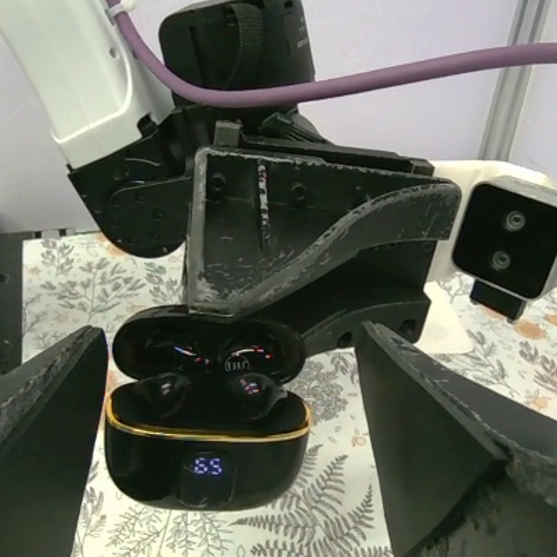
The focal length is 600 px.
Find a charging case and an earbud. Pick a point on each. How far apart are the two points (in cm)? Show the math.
Charging case: at (201, 459), depth ≈ 14.9 cm
Earbud: at (255, 393), depth ≈ 15.3 cm
Difference in the image plane ≈ 2.1 cm
Depth difference = 15.3 − 14.9 = 0.4 cm
Distance = √(difference in the image plane² + depth difference²) = √(2.1² + 0.4²) = 2.1 cm
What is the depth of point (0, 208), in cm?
75.8
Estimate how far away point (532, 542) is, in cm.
6.3
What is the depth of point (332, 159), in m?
0.235
